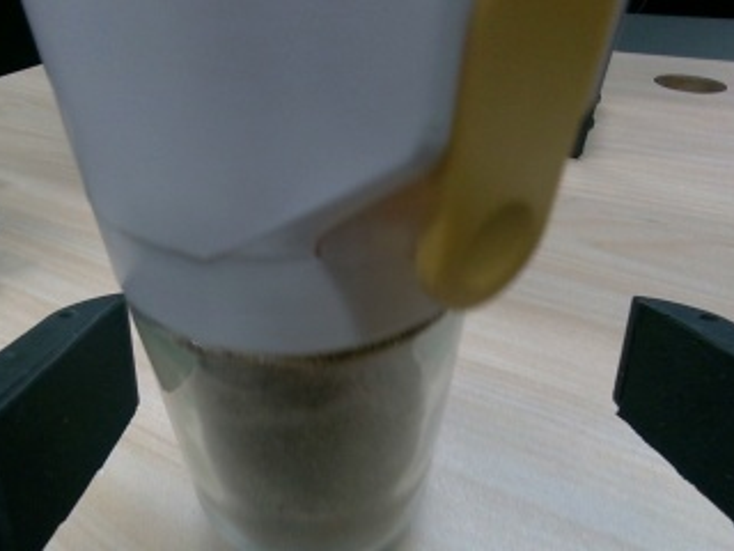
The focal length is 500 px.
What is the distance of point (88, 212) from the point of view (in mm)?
225

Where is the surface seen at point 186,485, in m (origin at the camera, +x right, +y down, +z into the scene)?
(-0.048, 0.056, 0.128)

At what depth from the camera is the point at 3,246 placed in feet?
0.66

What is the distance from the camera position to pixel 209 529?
0.394 feet

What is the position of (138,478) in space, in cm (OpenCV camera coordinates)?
(-6.1, 5.4, 12.8)

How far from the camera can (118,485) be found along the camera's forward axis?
0.13 m

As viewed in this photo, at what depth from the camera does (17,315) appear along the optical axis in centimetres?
16.9

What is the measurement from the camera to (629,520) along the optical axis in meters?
0.13

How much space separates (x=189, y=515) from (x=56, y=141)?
0.26 m

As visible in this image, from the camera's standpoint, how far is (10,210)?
0.23 metres

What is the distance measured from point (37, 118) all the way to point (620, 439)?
0.37m

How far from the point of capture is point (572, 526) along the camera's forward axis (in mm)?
127

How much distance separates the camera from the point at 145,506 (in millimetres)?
122

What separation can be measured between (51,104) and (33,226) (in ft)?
0.57

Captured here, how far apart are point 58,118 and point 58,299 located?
0.663ft

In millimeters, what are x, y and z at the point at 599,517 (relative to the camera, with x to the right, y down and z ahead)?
(58, 60, 129)
